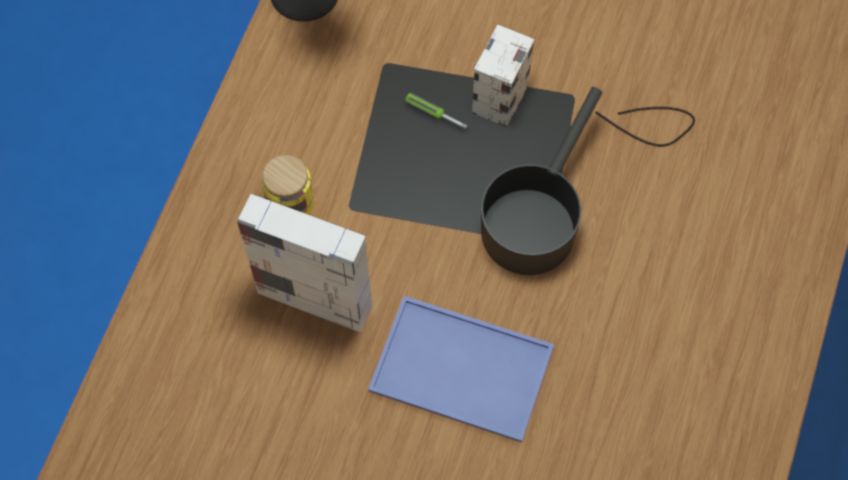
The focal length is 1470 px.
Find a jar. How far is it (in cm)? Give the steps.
Location: (288, 183)
Opposite edges: (263, 171), (311, 189)
Size in the image = sqrt((311 - 263)^2 + (189 - 171)^2) = 51 px
Actual size ≈ 8.6 cm
Depth = focal length * actual size / size in the image = 1470 * 8.6 / 51 = 247.9 cm
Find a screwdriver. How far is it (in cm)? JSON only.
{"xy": [430, 109], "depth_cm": 264.8}
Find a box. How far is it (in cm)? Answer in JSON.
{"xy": [502, 75], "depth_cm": 251.7}
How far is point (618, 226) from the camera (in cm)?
257.6
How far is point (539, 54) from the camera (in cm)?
271.9
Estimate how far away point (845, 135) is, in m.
2.647
